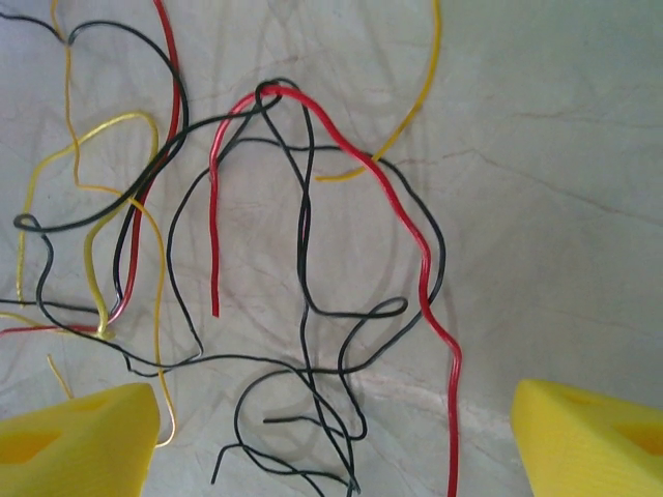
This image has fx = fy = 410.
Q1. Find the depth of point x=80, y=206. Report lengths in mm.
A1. 249 mm.

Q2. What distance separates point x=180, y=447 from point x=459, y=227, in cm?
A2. 18.7 cm.

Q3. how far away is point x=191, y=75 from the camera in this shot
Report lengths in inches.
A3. 7.7 in.

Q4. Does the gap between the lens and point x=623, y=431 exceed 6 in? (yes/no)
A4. No.

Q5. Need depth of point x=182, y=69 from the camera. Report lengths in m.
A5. 0.199 m.

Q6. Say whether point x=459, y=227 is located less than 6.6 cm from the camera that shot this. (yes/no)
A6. No.

